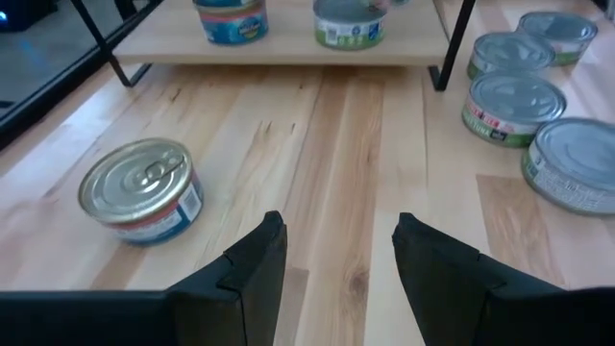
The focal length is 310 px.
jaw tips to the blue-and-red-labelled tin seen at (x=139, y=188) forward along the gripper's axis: 13.3 cm
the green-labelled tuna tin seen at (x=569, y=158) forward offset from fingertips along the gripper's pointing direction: 14.8 cm
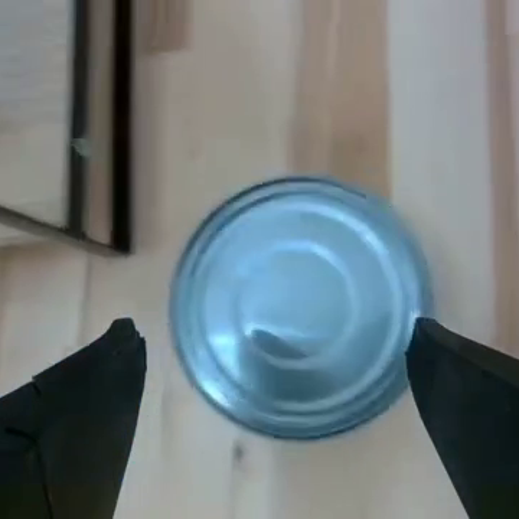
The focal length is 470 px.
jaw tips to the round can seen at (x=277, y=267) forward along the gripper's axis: 7.6 cm
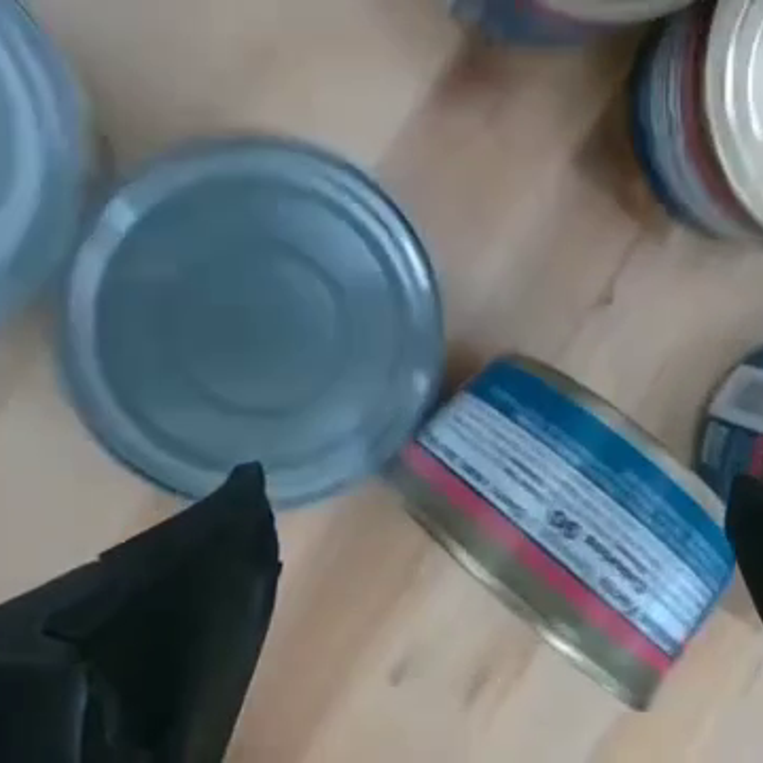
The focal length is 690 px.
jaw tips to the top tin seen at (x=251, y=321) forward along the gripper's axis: 4.7 cm
